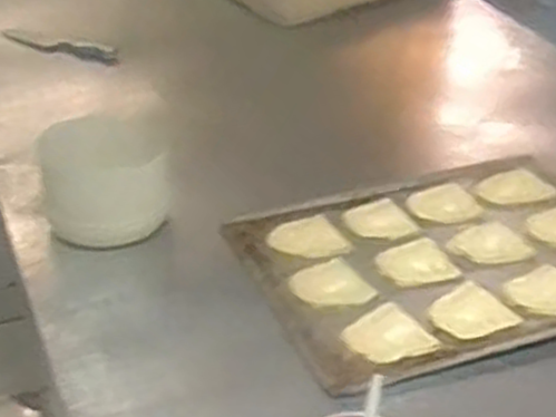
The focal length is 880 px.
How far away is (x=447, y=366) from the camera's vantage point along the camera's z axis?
0.911 metres

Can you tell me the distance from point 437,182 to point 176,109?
0.654m

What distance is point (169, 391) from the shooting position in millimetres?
867

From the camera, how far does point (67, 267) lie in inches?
41.24

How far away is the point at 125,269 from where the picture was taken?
41.37 inches

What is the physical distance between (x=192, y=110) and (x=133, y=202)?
2.165 feet

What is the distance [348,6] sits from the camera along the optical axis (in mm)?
1754

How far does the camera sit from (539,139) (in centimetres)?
140.8

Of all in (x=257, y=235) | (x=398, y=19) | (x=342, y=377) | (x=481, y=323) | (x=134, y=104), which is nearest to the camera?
(x=342, y=377)

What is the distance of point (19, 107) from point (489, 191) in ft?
2.488

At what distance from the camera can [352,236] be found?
108.0cm

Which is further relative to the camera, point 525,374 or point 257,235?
point 257,235

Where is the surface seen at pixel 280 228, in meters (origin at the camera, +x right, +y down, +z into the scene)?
(0.002, 0.025, 1.097)

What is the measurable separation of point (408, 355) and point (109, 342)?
32.0 cm

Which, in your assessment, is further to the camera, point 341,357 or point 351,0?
point 351,0

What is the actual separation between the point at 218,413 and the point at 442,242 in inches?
15.40

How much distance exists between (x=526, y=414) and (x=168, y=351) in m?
0.363

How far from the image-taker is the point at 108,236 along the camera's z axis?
107.7 centimetres

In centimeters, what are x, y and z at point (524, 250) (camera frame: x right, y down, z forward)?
(29.3, 5.1, 108.7)

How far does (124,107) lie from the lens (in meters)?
1.583

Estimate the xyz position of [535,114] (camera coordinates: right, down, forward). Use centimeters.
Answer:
(40.3, -14.7, 144.4)

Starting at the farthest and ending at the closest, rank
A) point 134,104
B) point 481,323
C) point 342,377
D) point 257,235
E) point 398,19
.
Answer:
point 398,19 → point 134,104 → point 257,235 → point 481,323 → point 342,377

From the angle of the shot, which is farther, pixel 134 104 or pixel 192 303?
pixel 134 104
